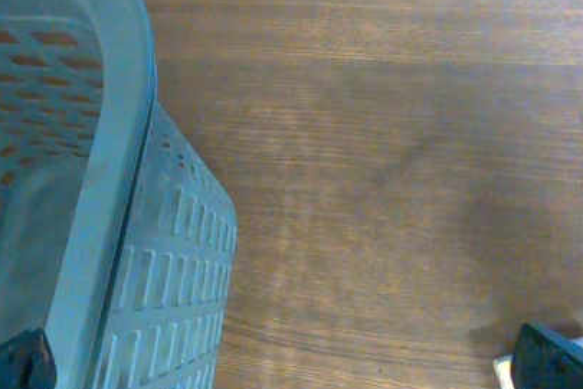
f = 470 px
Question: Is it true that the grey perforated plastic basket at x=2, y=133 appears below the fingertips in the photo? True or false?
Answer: false

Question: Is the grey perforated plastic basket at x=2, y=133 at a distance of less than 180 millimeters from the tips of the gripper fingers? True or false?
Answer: false

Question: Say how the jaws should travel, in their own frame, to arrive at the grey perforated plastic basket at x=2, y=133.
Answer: left: 236 millimeters, down: 57 millimeters and forward: 294 millimeters

